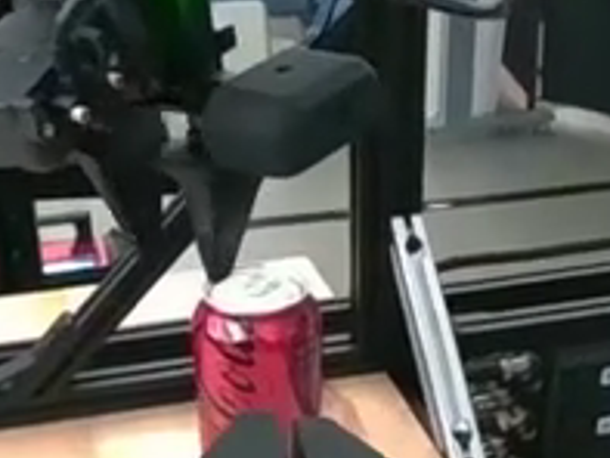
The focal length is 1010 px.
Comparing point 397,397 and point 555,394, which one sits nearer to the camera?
point 397,397

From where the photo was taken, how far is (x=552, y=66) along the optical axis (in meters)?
3.742

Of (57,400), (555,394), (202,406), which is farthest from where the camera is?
(555,394)

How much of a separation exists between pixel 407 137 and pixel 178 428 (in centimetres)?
22.0

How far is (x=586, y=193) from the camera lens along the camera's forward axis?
3.084 m

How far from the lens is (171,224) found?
0.574 metres

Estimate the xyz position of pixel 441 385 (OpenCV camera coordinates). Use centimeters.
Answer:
(7.6, 9.0, 58.1)

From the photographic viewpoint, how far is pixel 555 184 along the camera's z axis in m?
3.168

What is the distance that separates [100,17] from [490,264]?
46.8 centimetres

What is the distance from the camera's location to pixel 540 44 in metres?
3.759

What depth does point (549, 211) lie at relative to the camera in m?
2.967

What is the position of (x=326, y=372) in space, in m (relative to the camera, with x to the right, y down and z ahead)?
(0.012, 0.093, 0.647)

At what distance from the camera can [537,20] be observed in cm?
370.0

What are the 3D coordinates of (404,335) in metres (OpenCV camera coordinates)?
(0.060, 0.067, 0.631)

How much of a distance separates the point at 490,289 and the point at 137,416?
264 mm

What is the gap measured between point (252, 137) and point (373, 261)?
0.285m

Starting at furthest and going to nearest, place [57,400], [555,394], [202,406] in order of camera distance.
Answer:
[555,394]
[57,400]
[202,406]

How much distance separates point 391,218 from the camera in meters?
0.610

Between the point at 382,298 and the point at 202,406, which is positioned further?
the point at 382,298

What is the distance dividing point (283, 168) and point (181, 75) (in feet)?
0.201

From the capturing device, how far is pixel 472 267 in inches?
29.71

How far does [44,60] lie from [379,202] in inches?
11.89
